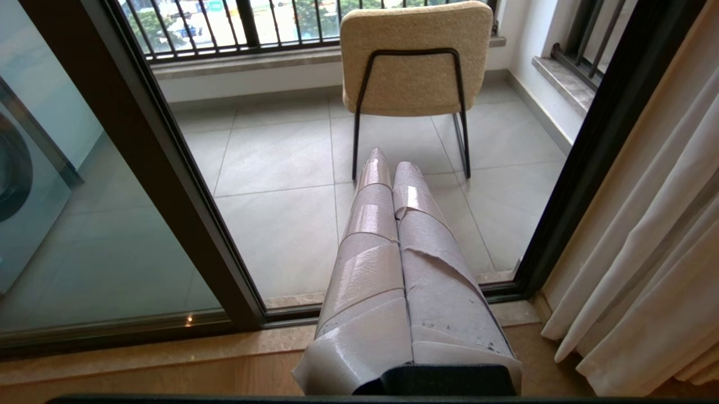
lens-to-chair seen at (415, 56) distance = 1.30m
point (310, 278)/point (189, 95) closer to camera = point (310, 278)
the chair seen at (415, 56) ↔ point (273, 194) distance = 0.88m
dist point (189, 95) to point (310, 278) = 1.50m
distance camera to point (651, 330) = 0.72m
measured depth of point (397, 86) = 1.41m
